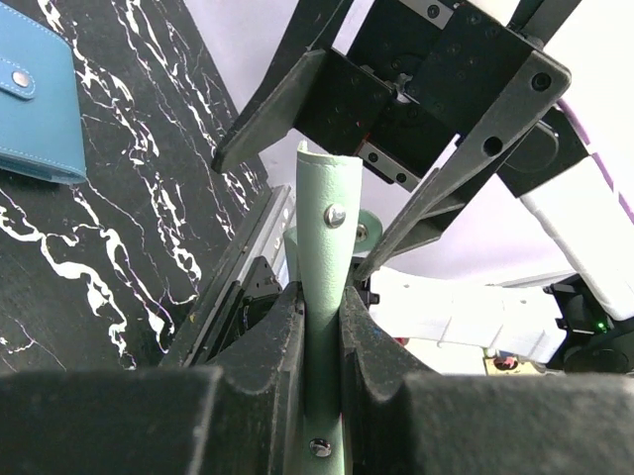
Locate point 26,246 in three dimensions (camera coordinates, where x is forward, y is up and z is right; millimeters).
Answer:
(270, -6, -181)

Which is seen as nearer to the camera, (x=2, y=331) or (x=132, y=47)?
(x=2, y=331)

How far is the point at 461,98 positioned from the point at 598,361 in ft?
1.091

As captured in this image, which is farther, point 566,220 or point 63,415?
point 566,220

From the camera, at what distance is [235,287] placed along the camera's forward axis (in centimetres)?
48.5

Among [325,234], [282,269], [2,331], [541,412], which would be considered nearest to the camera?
[541,412]

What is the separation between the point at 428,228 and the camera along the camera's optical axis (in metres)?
0.227

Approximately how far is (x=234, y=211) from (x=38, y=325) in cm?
29.0

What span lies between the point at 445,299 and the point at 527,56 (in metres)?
0.277

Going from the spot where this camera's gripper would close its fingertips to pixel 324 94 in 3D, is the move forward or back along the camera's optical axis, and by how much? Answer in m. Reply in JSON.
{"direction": "forward", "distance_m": 0.084}

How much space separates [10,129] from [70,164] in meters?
0.041

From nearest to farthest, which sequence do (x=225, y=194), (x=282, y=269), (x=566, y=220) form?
1. (x=566, y=220)
2. (x=225, y=194)
3. (x=282, y=269)

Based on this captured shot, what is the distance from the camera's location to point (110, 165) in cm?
35.5

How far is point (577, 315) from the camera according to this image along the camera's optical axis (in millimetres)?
414

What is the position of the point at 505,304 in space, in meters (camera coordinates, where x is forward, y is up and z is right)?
(0.426, -0.067, 0.191)

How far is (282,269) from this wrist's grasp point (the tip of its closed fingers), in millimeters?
485

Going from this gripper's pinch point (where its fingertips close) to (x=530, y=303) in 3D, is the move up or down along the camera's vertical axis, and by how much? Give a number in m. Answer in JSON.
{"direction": "down", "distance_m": 0.048}

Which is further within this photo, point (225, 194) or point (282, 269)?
point (282, 269)

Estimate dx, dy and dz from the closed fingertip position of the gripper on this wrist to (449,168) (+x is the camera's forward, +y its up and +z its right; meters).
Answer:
(0.037, 0.049, 0.056)

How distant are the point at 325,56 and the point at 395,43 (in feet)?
0.129

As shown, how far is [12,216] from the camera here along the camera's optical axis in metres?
0.266

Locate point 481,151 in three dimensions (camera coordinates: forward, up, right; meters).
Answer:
(0.187, 0.038, 0.073)

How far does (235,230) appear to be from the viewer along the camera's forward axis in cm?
52.5

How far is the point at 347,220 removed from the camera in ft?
0.379

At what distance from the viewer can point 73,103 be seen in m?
0.307

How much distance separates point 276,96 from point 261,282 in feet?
1.216

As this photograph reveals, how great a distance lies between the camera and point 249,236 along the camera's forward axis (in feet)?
1.823
